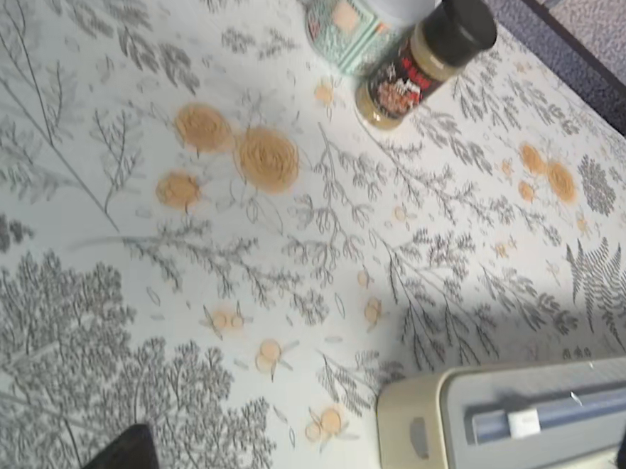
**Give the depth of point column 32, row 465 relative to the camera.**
0.215m or so.

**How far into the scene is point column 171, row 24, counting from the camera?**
Roughly 0.290m from the viewpoint.

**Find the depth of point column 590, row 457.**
Around 0.261m.

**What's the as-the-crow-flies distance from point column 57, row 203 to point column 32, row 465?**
Roughly 0.100m.

